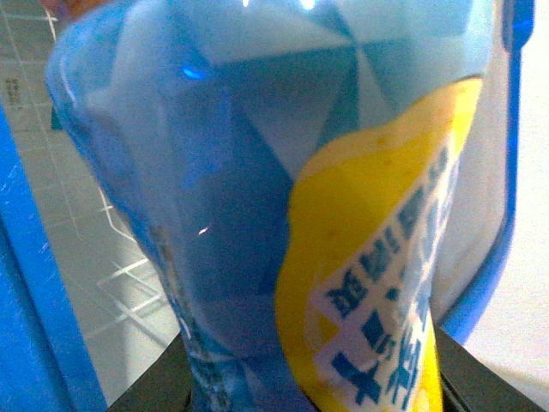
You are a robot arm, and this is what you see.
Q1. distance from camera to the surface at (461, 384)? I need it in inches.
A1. Around 2.5 in

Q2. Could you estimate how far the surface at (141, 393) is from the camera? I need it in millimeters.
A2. Around 61 mm

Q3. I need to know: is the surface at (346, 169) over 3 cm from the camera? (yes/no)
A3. Yes

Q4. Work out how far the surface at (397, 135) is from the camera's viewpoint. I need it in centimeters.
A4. Around 7.9 cm

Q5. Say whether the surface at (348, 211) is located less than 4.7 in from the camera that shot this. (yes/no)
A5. Yes

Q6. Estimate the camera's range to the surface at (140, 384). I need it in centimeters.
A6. Around 6.4 cm

